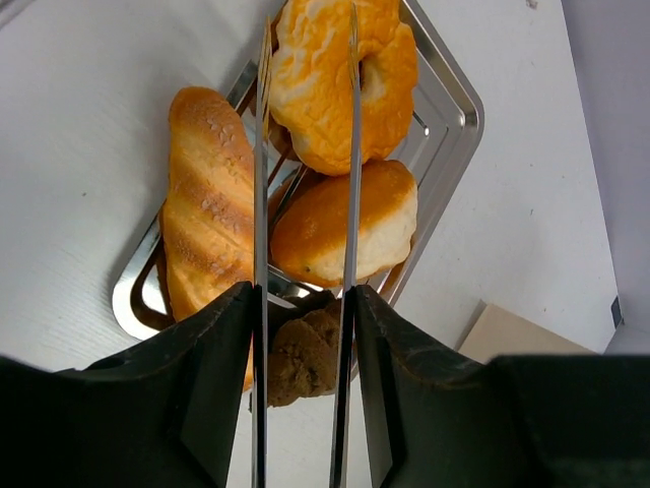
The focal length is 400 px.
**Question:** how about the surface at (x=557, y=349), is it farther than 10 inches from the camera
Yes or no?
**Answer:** Yes.

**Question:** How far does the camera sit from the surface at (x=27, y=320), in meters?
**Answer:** About 0.244 meters.

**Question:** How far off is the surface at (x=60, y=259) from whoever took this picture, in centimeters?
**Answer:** About 24.6 centimeters.

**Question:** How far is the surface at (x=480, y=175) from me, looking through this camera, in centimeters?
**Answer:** About 47.3 centimeters.

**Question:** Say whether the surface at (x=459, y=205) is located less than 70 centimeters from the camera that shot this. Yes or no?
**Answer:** Yes.

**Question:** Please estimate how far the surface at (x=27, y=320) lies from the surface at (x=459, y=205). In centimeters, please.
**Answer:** About 42.0 centimeters.

